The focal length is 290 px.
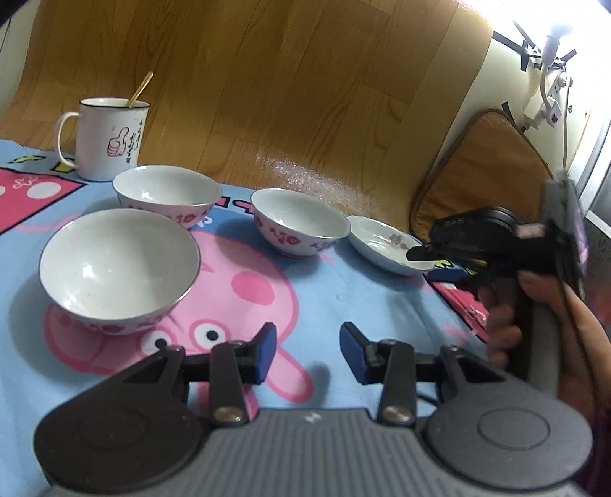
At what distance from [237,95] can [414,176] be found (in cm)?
31.6

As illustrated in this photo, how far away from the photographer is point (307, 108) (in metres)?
0.368

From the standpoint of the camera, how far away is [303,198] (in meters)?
0.284

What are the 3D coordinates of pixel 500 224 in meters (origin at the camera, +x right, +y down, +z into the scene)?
(0.142, -0.029, 0.180)

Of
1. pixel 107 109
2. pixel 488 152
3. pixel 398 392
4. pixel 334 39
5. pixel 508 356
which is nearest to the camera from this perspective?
pixel 398 392

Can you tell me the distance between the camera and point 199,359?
3.60 inches

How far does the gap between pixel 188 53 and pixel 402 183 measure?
0.400m

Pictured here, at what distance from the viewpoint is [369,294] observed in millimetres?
251

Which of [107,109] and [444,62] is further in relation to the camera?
[444,62]

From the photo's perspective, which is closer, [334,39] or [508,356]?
[508,356]

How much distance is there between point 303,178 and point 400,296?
0.235 m

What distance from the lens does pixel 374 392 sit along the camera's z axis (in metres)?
0.161

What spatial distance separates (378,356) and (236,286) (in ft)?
0.404

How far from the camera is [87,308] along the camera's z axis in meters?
0.117

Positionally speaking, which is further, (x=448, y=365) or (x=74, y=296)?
(x=74, y=296)

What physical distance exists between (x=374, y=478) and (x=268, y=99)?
0.418 metres

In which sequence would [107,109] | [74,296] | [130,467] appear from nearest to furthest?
1. [130,467]
2. [74,296]
3. [107,109]

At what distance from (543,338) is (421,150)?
376mm

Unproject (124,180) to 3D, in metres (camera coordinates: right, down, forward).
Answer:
(-0.157, -0.068, 0.192)

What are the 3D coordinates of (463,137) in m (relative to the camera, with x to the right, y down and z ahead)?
(0.256, -0.213, 0.404)

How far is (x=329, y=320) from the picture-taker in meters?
0.203

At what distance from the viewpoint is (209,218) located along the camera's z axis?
0.258 meters

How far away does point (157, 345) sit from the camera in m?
0.132
